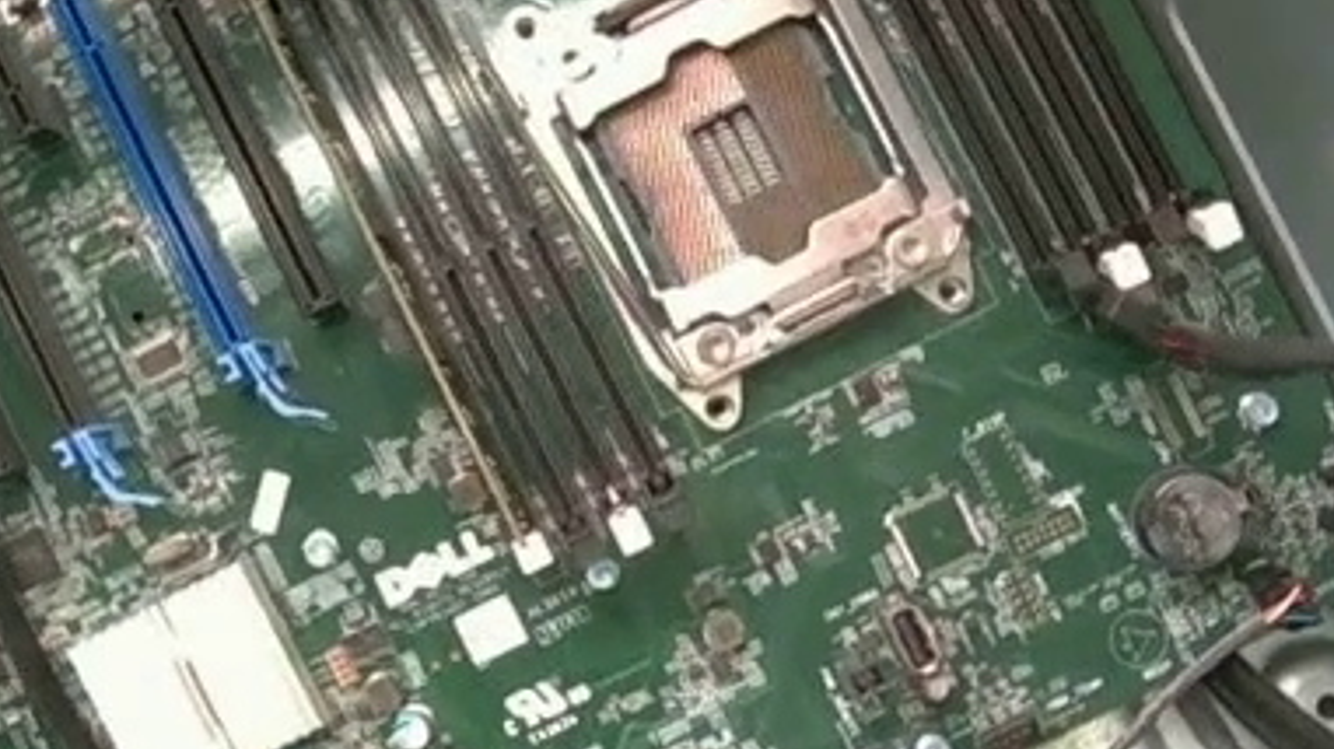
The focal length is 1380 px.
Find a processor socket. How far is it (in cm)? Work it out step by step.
Position in the image: (730, 138)
Endpoints: (585, 236), (898, 79)
Apparent size = sqrt((898 - 585)**2 + (236 - 79)**2) = 350 px
Real size ~ 7.6 cm
Depth = focal length * real size / apparent size = 1380 * 7.6 / 350 = 30.0 cm
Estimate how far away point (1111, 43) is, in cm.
29.4
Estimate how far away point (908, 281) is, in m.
0.295
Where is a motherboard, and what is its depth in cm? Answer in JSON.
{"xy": [481, 190], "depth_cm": 30.6}
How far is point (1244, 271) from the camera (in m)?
0.296
